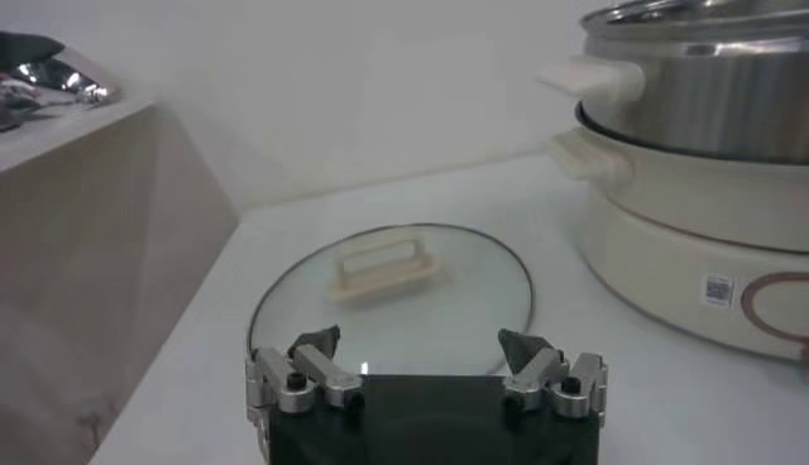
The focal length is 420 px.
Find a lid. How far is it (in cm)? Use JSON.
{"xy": [422, 286], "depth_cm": 42.6}
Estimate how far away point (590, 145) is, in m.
0.319
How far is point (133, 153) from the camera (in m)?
0.637
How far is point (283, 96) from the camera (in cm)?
60.8
